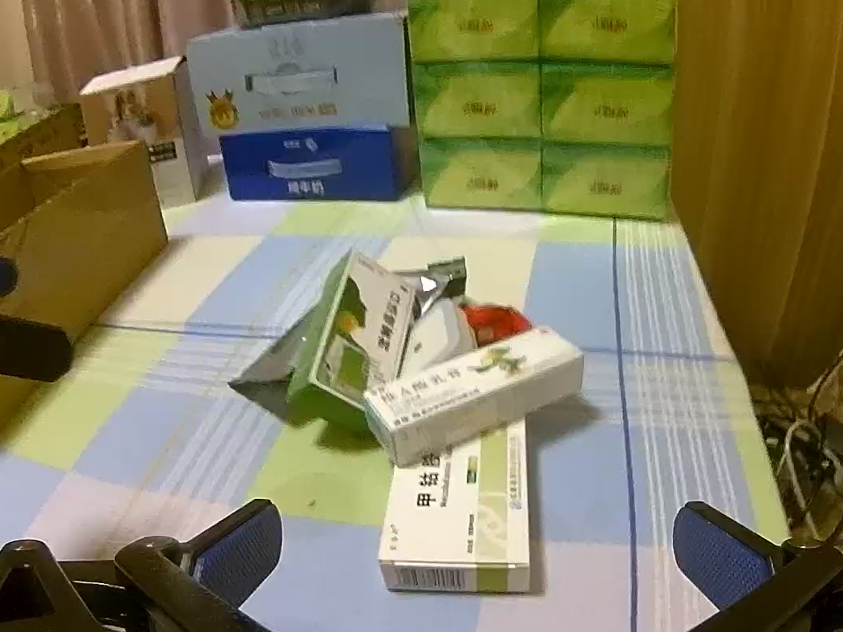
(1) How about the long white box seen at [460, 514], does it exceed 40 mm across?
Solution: yes
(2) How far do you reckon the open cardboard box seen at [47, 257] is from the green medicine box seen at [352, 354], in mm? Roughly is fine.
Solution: 313 mm
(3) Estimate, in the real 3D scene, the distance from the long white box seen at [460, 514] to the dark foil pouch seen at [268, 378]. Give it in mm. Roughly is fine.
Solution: 170 mm
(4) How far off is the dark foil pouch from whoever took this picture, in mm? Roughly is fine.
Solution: 382 mm
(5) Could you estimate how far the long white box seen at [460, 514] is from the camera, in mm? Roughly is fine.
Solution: 294 mm
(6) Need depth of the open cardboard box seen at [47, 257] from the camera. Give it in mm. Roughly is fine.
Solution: 418 mm
